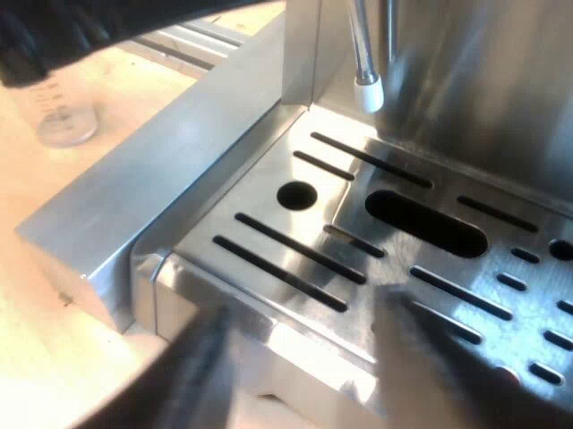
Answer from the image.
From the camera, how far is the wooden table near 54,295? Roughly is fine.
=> 29 centimetres
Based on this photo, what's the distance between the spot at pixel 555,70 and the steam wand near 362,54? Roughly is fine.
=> 8 centimetres
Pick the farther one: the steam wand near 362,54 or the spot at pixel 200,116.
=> the spot at pixel 200,116
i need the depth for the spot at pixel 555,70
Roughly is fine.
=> 21 centimetres
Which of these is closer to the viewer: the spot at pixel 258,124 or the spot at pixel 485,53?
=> the spot at pixel 485,53
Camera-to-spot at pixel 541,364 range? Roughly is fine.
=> 20 centimetres
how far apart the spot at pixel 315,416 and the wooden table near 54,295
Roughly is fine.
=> 16 centimetres
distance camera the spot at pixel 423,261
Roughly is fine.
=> 23 centimetres
